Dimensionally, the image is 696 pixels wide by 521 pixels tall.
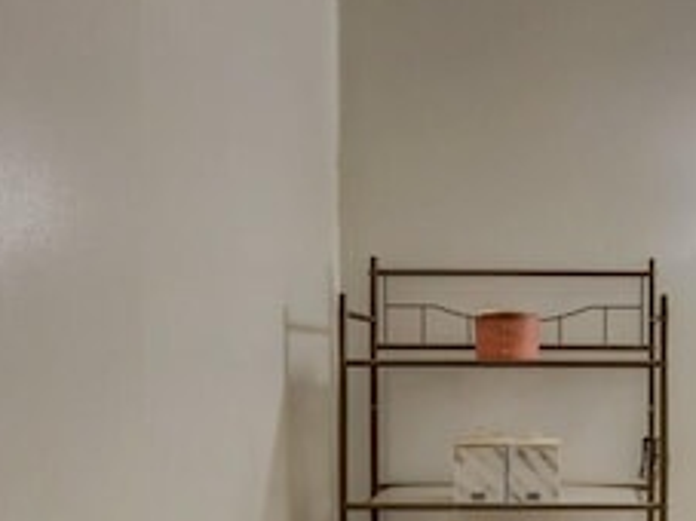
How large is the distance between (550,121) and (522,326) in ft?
1.78

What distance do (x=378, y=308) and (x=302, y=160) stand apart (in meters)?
0.39

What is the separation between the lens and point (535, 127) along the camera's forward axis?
6.59 feet

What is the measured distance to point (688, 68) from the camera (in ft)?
6.40

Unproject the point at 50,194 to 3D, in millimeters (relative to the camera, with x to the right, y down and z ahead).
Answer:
(-243, -50, 893)

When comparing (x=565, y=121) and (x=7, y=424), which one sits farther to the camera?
(x=565, y=121)

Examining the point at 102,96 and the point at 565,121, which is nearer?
the point at 102,96

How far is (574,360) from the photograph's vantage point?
72.8 inches

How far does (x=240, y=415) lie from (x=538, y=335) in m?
0.62

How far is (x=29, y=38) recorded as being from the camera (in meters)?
0.88

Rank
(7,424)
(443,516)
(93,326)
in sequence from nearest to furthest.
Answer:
(7,424), (93,326), (443,516)

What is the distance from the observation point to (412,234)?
2040 millimetres

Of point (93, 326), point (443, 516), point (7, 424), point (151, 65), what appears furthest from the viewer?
point (443, 516)

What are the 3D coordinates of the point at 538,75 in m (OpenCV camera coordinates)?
(0.42, -0.40, 2.02)

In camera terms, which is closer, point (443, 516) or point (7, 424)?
point (7, 424)

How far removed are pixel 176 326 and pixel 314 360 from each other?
69 centimetres

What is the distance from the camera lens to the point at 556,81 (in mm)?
2012

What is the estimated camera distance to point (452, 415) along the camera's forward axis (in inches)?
78.1

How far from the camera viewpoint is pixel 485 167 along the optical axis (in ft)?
6.64

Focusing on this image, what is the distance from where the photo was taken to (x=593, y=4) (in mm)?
2014

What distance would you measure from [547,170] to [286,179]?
1.99 ft

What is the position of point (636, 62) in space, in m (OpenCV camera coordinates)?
(0.62, -0.43, 1.98)

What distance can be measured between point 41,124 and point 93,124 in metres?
0.11
